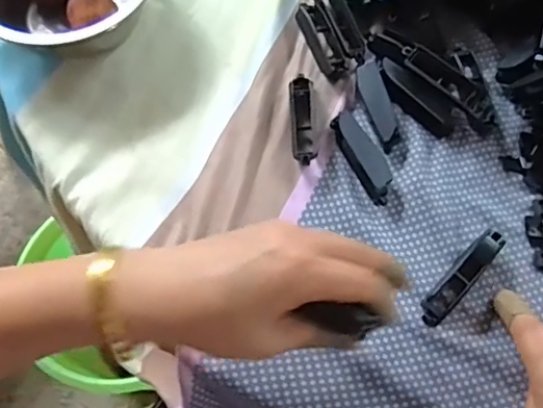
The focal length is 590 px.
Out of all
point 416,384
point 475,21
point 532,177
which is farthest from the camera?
point 475,21

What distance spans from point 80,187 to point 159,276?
0.17 meters

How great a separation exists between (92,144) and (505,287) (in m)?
0.30

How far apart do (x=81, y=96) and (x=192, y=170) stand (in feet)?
0.35

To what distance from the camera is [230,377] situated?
1.162 feet

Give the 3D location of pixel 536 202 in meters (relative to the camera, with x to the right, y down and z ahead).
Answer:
(0.187, -0.001, 0.395)

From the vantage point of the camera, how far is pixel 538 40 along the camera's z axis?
424mm

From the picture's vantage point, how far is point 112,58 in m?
0.47

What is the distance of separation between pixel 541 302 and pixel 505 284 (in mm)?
26

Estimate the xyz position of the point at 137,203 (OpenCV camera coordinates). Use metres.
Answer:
(-0.089, 0.000, 0.411)

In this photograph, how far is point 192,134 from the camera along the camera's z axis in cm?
43.4

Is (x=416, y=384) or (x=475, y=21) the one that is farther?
(x=475, y=21)

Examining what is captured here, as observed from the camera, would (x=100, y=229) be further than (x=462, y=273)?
Yes

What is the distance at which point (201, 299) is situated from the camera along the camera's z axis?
272 mm

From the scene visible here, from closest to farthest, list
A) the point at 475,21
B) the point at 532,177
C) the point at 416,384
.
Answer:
the point at 416,384, the point at 532,177, the point at 475,21

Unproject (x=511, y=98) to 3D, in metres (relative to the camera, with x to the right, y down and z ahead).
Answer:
(0.182, -0.080, 0.427)

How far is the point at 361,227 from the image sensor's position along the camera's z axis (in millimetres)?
393

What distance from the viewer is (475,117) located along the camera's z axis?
0.41 metres

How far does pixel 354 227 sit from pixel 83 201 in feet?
0.60

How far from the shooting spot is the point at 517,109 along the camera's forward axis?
425 millimetres

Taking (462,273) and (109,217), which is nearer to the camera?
(462,273)

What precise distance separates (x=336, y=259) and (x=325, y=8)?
0.836 feet

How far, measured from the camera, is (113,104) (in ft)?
1.47
